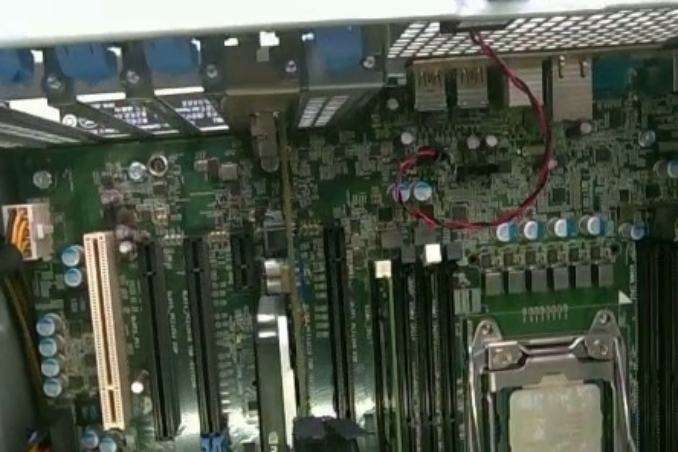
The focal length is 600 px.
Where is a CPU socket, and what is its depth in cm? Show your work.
Location: (550, 440)
Opposite edges: (468, 423), (628, 413)
Size in the image = sqrt((628 - 468)**2 + (423 - 413)**2) = 160 px
Real size ~ 7.5 cm
Distance from the camera = focal length * real size / size in the image = 600 * 7.5 / 160 = 28.1 cm
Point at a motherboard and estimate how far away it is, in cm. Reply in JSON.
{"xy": [225, 298], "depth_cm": 27.0}
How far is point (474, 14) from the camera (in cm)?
11.7
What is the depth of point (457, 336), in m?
0.275
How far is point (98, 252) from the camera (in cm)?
25.5
